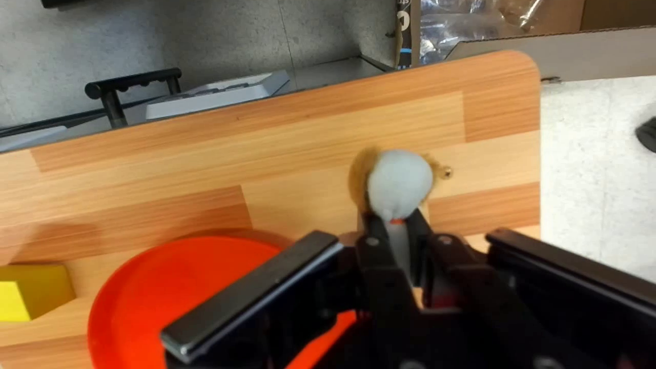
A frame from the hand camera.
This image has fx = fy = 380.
measured distance the doll seen at x=401, y=179 to the orange plate seen at x=169, y=291 (centimetres): 17.8
the doll seen at x=401, y=179 distance from viewpoint (centimetres): 16.8
distance from camera to the orange plate seen at x=169, y=291 (centimetres): 25.1
the spot at x=351, y=135 camera depth (centimetres): 21.7
